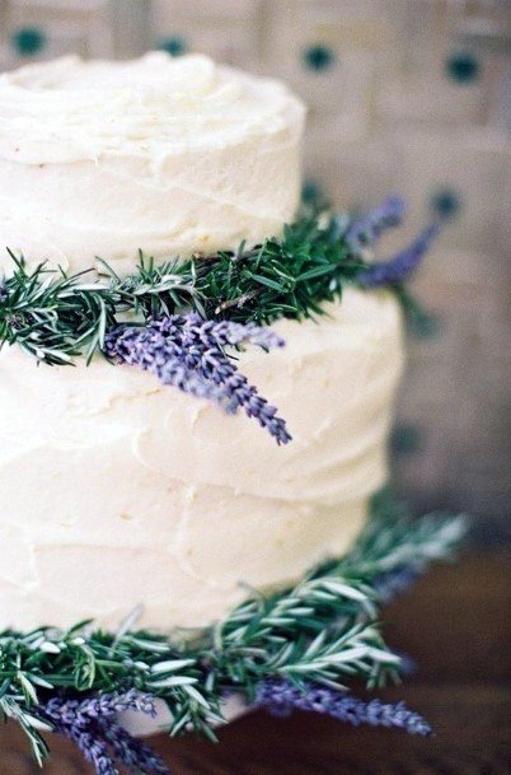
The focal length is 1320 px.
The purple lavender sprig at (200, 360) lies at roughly 44 cm from the camera.
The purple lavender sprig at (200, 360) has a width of 3 cm.
